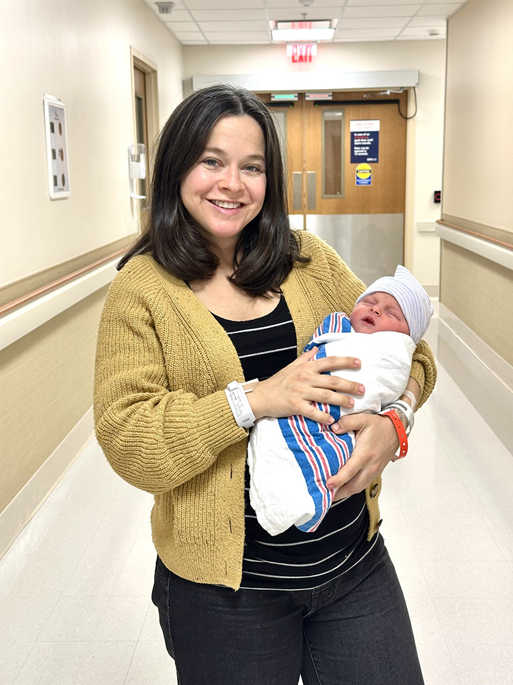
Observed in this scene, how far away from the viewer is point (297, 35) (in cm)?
754

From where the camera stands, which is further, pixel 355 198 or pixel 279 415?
pixel 355 198

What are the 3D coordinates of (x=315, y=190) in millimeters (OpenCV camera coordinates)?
(763, -1953, 8773)

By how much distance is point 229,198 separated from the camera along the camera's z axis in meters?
1.32

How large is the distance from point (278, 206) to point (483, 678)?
5.64ft

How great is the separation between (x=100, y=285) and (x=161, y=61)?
3.49 metres

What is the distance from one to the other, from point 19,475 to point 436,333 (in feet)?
15.5

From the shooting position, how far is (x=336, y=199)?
8.77 metres

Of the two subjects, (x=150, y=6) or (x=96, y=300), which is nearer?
(x=96, y=300)

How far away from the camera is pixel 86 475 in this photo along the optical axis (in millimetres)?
3846

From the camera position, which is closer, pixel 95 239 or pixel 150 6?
pixel 95 239

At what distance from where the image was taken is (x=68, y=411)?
4.04 m

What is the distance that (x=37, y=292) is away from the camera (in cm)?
341

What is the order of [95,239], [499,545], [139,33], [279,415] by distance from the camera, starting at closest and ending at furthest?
[279,415]
[499,545]
[95,239]
[139,33]

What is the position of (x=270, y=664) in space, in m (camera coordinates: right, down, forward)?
(0.03, 0.58, 1.23)

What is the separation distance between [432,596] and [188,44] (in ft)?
24.0

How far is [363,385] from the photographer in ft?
4.22

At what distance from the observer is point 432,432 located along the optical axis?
426 centimetres

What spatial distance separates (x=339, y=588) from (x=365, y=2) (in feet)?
20.0

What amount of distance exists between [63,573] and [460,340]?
436 centimetres

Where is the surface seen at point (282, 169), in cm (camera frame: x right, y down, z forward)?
(6, -37, 146)

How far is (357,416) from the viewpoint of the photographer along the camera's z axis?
126 centimetres

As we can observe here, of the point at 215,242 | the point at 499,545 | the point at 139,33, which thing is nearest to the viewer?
the point at 215,242
